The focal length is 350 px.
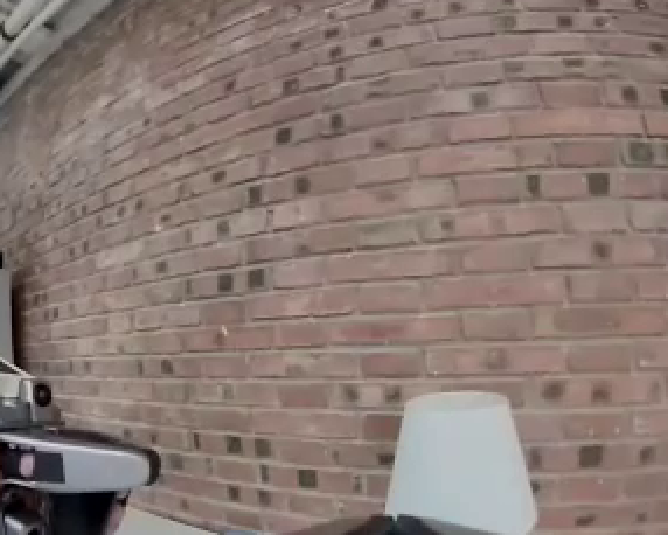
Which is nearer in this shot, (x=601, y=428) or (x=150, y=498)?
(x=601, y=428)

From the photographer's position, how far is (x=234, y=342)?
0.742 meters

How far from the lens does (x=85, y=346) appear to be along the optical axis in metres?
0.967

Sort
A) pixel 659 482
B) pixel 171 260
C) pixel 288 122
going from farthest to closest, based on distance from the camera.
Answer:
1. pixel 171 260
2. pixel 288 122
3. pixel 659 482

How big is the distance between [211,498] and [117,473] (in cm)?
71.3

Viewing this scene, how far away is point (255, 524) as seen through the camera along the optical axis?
0.669 metres

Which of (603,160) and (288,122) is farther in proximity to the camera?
(288,122)

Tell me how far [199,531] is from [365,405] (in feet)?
1.863

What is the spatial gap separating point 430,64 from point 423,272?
42.2 cm

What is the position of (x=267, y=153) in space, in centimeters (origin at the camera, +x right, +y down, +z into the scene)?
(-14.5, -24.7, 77.6)

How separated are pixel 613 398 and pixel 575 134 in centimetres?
47.1

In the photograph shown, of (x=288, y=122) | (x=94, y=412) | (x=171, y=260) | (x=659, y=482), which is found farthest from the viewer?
(x=94, y=412)

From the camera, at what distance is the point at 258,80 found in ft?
2.701

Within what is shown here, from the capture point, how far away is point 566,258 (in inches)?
20.34

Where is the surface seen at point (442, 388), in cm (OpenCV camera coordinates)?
(18.6, 20.7, 56.2)

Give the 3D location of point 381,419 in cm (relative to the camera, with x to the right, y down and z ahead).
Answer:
(8.3, 27.4, 59.6)

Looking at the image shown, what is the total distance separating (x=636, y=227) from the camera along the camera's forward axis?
47.7 cm

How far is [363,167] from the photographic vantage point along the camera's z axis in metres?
0.684

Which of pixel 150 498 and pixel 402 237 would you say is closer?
pixel 402 237

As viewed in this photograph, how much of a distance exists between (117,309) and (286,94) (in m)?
0.687

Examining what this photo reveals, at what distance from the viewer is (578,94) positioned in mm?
548

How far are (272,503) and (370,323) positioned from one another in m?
0.455

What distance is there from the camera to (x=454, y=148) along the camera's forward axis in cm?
62.1
